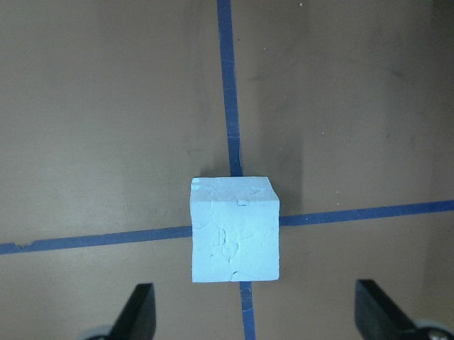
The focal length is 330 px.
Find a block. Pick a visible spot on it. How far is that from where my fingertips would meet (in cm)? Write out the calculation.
Where the fingertips would meet: at (252, 288), depth ≈ 16.0 cm
Block: at (234, 209), depth ≈ 21.6 cm
Forward = object depth − fingertip depth = 21.6 − 16.0 = 5.6 cm
Right of the fingertips ≈ -0.8 cm
Down from the fingertips ≈ -3.2 cm
Total distance = √(forward² + right² + down²) = √(5.6² + (-0.8)² + (-3.2)²) = 6.5 cm
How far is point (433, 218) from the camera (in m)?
0.286
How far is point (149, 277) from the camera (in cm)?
28.9
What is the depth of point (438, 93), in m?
0.258
